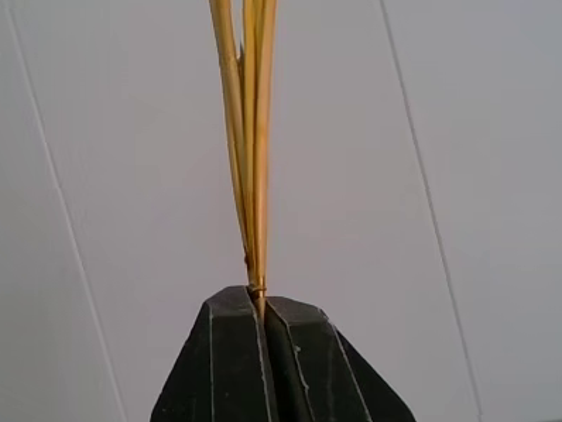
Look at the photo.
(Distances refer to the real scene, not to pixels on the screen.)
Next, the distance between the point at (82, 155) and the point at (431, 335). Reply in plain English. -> My estimate is 42.5 centimetres.
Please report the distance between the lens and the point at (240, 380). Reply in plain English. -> 6.5 centimetres.
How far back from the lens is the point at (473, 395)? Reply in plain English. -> The camera is 58.3 centimetres from the point at (473, 395).
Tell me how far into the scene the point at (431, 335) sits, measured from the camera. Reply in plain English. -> About 58.6 centimetres.
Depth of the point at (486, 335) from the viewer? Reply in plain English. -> Around 57.9 centimetres.
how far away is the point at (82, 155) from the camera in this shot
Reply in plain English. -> Its depth is about 61.7 centimetres.
